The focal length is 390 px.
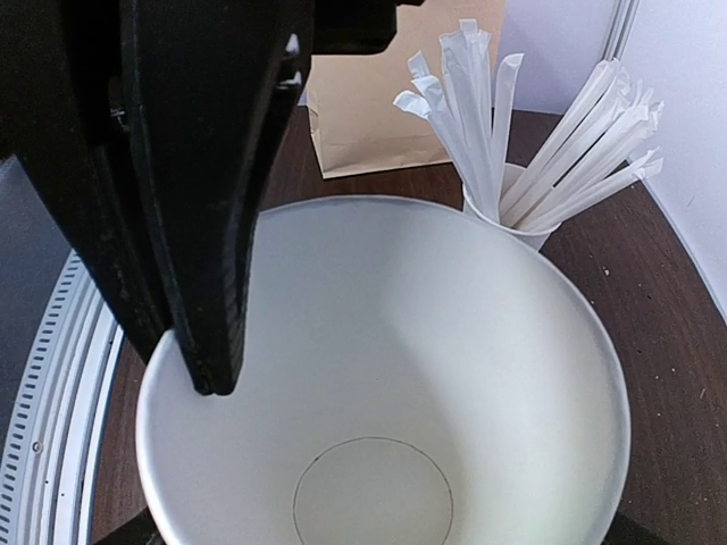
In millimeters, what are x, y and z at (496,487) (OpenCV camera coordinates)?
(35, 60, 91)

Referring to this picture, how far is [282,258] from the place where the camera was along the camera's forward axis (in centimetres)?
9.1

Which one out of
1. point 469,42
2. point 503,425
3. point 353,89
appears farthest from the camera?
point 353,89

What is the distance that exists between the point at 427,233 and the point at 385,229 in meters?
0.011

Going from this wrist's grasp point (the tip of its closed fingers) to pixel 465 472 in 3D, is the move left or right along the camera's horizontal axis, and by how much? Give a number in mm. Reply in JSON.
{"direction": "right", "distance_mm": 29}

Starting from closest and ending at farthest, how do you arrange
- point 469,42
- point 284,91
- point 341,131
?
point 284,91 → point 469,42 → point 341,131

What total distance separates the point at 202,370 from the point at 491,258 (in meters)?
0.068

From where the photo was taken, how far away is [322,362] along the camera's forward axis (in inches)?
4.32

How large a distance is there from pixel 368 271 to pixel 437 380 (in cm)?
4.1

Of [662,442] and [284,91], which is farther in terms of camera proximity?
[662,442]

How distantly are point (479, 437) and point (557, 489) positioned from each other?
0.130ft

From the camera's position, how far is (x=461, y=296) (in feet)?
0.325

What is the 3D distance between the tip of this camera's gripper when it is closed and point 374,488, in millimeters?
35

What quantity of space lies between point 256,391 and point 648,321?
425 mm

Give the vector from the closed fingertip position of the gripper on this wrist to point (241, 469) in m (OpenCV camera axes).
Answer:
(-0.034, -0.004, -0.008)

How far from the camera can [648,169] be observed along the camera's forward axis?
170mm

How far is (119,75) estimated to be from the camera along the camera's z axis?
0.144 ft

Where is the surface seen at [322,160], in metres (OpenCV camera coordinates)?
(-0.057, -0.132, 0.453)

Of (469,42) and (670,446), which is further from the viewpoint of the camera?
(670,446)

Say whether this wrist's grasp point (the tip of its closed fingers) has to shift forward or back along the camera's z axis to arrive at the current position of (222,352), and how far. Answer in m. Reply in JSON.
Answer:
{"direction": "back", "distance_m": 0.029}

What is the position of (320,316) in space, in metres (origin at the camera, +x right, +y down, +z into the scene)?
(-0.013, 0.013, 0.104)

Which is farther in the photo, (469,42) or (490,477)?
(469,42)

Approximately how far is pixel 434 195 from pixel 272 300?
15.25 inches

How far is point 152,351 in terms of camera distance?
0.061 m

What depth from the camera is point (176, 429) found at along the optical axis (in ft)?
0.202

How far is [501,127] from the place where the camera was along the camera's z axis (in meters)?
0.255

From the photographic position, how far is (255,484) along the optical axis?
90 mm
